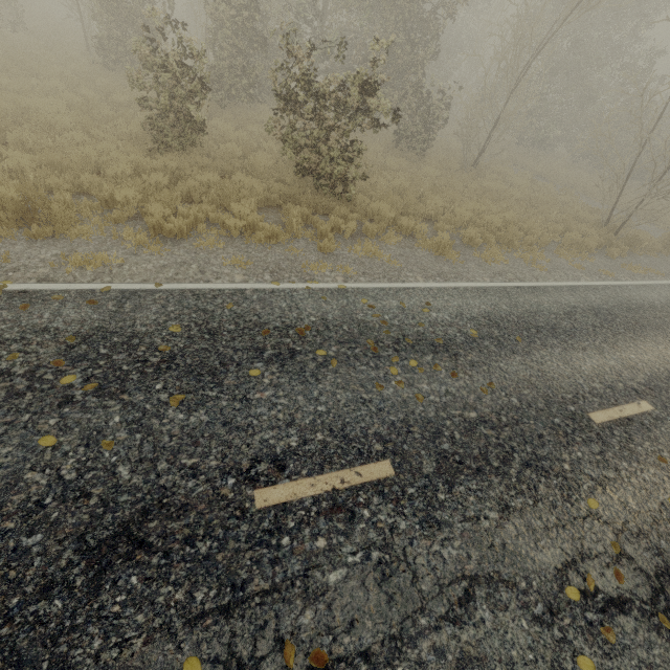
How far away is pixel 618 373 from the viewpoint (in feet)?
20.0

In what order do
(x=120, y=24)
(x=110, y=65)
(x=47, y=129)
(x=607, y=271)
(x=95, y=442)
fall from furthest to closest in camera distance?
(x=110, y=65), (x=120, y=24), (x=607, y=271), (x=47, y=129), (x=95, y=442)

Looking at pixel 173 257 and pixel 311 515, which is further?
pixel 173 257

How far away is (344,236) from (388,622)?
24.2 ft

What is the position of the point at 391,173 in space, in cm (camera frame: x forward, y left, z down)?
(1304, -218, -630)

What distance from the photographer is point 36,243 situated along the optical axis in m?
5.66

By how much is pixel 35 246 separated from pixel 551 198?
17.9 m

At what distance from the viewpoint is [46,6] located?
27.8 meters

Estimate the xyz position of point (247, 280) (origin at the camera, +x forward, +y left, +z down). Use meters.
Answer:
(6.12, 1.60, -1.00)

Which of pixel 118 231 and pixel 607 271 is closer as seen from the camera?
pixel 118 231

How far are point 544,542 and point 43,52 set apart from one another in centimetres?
2233

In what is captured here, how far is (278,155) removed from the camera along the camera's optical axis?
1155 cm

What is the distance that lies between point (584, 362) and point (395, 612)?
556 cm

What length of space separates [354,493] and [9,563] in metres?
2.77

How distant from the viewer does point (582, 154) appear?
24.9m

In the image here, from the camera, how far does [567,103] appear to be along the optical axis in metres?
24.5

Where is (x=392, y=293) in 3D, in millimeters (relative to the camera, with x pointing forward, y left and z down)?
(6605, -1125, -815)

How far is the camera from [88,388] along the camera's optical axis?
3633 mm

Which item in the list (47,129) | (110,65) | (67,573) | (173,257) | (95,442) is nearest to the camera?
(67,573)

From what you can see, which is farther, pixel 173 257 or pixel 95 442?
pixel 173 257

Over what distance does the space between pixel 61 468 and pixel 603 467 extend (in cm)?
617

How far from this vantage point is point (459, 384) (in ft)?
16.3

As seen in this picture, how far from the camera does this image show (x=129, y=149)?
28.7ft
